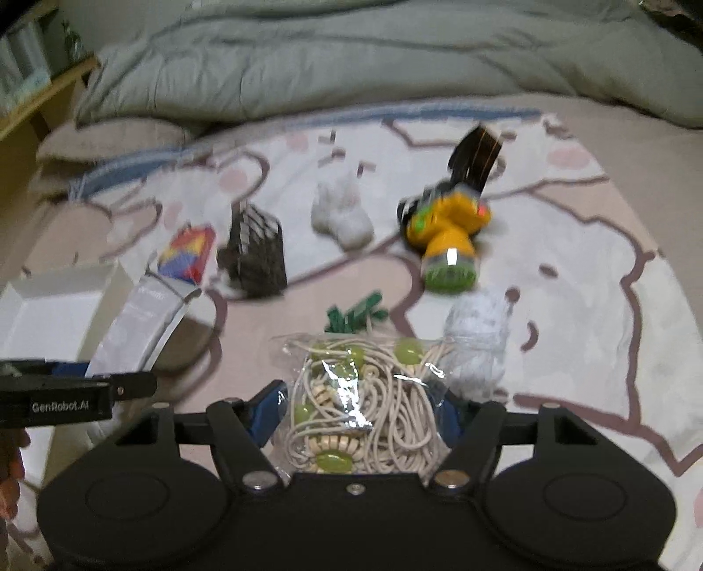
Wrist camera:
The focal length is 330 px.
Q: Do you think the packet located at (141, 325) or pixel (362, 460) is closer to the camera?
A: pixel (362, 460)
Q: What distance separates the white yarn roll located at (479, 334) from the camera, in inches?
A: 7.9
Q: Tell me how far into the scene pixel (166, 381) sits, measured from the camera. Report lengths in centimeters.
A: 25.3
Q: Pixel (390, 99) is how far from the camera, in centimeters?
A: 53.2
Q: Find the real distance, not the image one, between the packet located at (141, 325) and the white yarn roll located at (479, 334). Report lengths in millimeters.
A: 239
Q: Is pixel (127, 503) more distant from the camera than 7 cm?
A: Nope.
